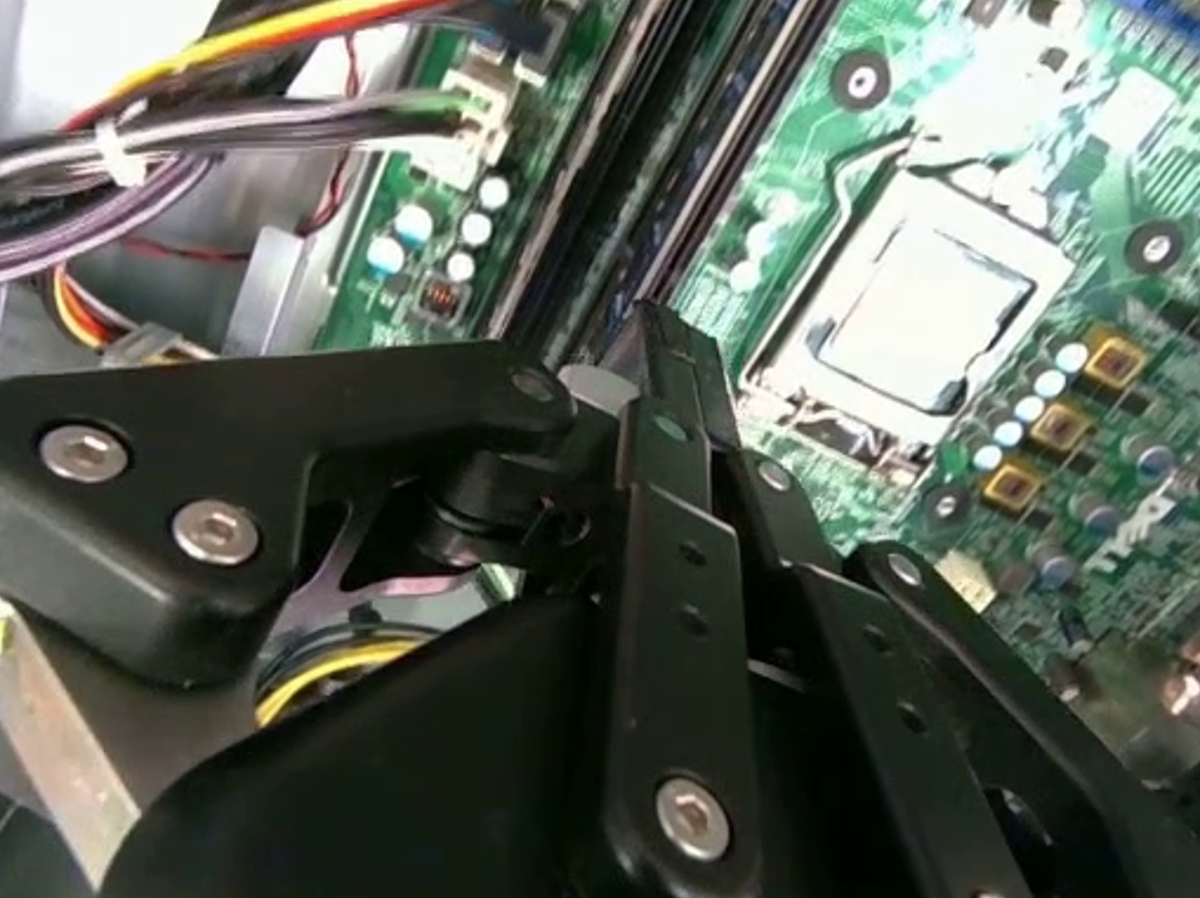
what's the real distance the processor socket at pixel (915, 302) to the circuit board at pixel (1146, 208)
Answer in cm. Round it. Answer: About 5 cm.
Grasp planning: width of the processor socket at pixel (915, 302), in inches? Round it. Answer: About 2 in.
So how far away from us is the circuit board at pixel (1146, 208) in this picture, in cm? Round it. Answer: About 20 cm.
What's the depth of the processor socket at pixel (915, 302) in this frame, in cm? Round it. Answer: About 20 cm.
